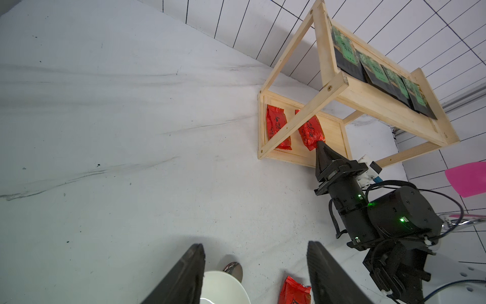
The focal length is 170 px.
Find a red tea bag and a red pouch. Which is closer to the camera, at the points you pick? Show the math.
Red tea bag: pixel (294, 293), depth ≈ 28.9 cm
Red pouch: pixel (311, 132), depth ≈ 40.4 cm
Depths: 28.9 < 40.4
Closer to the camera: red tea bag
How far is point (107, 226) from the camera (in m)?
0.233
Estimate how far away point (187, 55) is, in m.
0.403
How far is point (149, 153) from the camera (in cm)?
28.9
